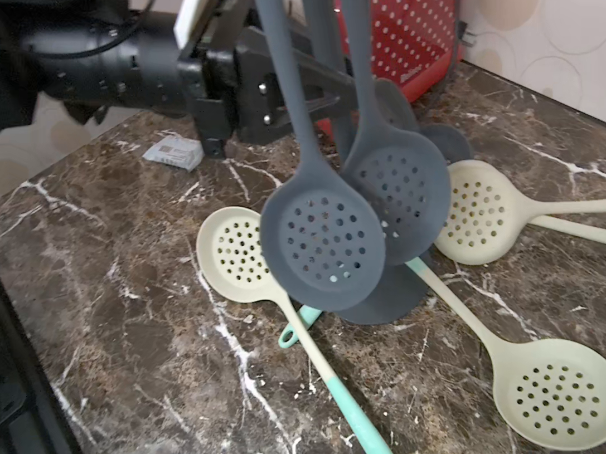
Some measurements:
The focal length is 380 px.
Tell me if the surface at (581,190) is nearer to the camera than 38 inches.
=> Yes.
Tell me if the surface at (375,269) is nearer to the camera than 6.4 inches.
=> No.
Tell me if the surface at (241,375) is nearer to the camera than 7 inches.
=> No.
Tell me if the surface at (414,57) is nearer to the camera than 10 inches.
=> No.
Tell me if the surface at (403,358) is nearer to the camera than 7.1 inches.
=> No.
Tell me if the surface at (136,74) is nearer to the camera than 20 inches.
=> Yes.
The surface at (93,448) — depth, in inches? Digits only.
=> 15.2
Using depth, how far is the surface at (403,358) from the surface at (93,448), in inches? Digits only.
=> 12.4
